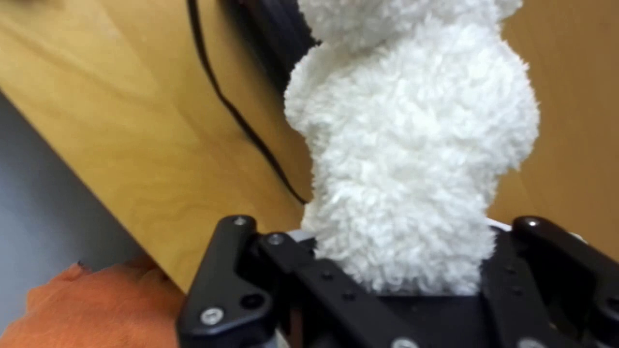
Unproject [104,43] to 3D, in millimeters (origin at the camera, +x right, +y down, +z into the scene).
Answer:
(-115, -73, 196)

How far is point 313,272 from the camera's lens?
9.7cm

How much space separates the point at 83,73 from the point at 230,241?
14.6cm

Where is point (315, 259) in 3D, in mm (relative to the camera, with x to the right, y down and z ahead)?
(1, 25, 106)

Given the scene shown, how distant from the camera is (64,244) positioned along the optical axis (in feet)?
1.353

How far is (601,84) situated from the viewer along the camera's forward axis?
1.069 ft

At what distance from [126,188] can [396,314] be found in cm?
18.7

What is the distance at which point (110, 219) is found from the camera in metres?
0.422

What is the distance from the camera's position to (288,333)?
0.346 ft

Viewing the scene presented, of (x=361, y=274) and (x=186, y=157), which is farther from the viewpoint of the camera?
(x=186, y=157)

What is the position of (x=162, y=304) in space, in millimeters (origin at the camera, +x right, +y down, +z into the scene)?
(-148, 129, 350)

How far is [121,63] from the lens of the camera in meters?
0.200

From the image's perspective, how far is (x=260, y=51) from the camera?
215mm

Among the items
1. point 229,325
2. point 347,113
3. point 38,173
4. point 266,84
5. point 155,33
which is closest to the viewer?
point 229,325

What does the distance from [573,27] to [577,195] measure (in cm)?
15.2

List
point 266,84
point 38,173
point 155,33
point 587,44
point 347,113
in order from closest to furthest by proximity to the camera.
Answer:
1. point 347,113
2. point 155,33
3. point 266,84
4. point 587,44
5. point 38,173

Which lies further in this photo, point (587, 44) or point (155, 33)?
point (587, 44)

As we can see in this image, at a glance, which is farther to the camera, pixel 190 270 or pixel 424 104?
pixel 190 270

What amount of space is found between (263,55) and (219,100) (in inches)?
1.54

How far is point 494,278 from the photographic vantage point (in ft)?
0.304

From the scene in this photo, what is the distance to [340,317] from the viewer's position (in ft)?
0.256

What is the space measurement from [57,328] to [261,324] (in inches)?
12.46

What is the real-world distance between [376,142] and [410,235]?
0.028 metres
